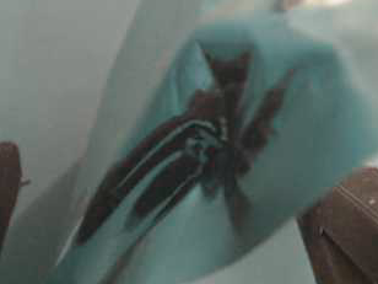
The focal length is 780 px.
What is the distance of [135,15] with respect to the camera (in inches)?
9.12

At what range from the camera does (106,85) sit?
0.215 meters

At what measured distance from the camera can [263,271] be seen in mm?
198

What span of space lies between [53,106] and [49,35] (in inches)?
0.98

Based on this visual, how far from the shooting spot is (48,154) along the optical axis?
7.83 inches

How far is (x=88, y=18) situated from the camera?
0.746 feet

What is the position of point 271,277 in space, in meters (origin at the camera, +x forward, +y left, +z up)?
(0.198, -0.021, -0.034)

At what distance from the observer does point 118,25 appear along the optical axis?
228 millimetres

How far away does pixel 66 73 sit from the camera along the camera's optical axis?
0.704 ft

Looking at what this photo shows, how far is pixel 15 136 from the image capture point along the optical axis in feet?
0.651

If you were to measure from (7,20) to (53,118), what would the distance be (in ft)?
0.115

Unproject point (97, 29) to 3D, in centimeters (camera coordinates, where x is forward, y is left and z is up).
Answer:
(22.6, 2.7, 3.2)

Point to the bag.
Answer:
(220, 142)
